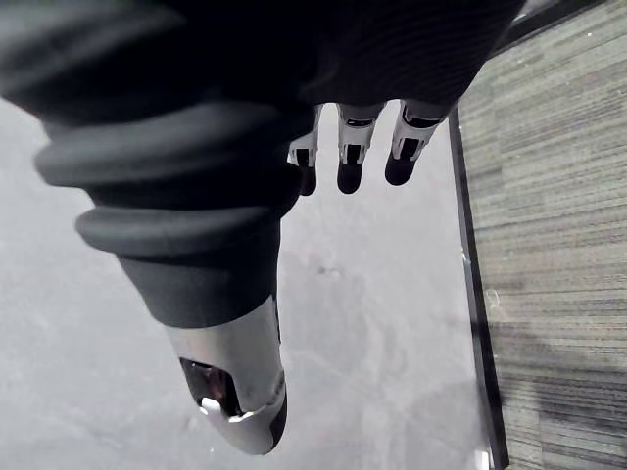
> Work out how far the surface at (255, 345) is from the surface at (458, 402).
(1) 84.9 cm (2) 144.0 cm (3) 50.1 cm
(3) 50.1 cm
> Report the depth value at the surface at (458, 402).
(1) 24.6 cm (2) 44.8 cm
(2) 44.8 cm
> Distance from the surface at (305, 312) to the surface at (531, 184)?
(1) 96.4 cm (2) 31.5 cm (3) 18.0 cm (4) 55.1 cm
(4) 55.1 cm
